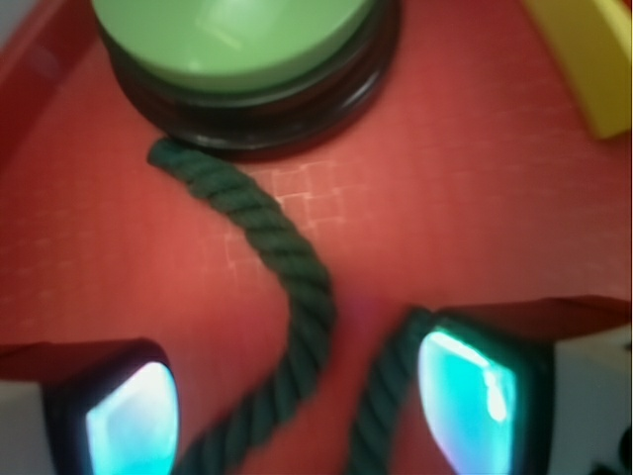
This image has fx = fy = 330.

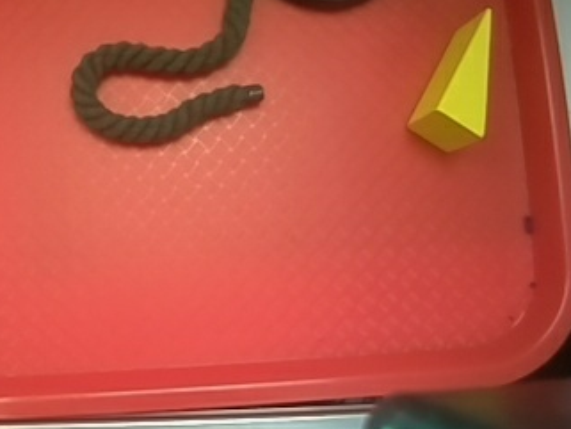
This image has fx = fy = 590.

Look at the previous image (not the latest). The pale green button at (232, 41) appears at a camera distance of 66 mm.
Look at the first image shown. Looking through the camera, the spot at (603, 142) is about 92 mm away.
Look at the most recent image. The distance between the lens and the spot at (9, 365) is 261 mm.
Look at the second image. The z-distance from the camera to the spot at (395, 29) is 336 mm.
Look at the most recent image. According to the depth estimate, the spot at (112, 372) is 273 mm from the camera.
